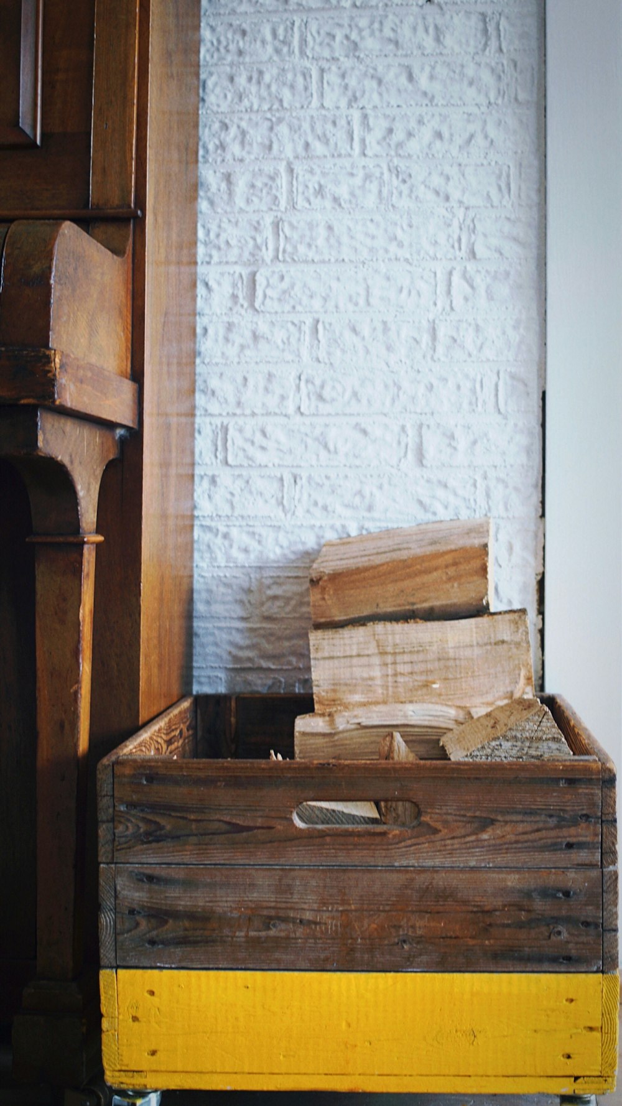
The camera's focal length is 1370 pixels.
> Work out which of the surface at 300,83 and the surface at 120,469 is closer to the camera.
The surface at 120,469
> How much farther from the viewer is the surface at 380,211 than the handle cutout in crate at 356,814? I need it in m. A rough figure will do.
About 0.3 m
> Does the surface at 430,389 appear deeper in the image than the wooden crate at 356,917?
Yes
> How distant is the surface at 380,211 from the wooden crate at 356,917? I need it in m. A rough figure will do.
About 0.8 m
